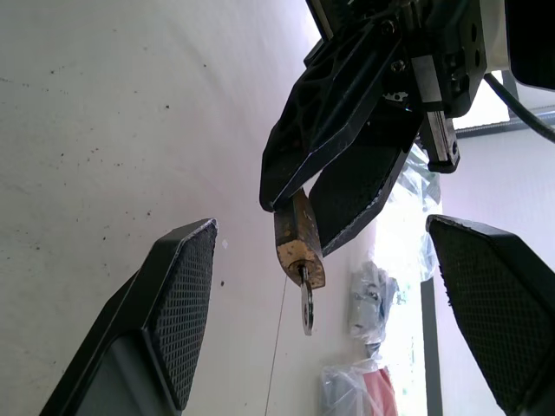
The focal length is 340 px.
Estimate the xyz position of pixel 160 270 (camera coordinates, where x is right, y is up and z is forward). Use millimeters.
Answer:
(-23, -13, 68)

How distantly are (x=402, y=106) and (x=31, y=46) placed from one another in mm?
151

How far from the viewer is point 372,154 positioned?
0.453ft

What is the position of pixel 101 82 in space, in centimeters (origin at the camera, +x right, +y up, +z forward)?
(-8.5, 6.2, 16.6)

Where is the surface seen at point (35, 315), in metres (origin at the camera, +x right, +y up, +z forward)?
(-0.089, -0.040, 0.127)

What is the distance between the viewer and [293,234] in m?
0.093

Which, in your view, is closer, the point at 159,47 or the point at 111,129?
the point at 111,129

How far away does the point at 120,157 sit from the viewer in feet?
0.564

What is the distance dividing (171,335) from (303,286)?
0.044 meters

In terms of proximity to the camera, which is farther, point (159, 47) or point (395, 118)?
point (159, 47)

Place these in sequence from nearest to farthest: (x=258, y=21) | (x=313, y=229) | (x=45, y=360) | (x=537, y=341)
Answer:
(x=537, y=341) < (x=313, y=229) < (x=45, y=360) < (x=258, y=21)

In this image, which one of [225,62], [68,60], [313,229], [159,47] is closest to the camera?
[313,229]

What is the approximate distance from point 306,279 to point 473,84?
0.287ft

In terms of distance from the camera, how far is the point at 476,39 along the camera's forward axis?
109 millimetres

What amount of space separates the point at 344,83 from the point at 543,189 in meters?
0.970

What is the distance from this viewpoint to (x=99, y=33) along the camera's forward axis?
6.64 inches

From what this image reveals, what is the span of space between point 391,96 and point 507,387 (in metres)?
0.098

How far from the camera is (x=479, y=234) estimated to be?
77mm

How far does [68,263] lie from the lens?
0.141 metres

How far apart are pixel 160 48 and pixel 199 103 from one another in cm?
4.2

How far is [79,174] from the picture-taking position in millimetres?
150

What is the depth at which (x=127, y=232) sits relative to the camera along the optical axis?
170 millimetres

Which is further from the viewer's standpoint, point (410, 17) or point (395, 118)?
point (395, 118)
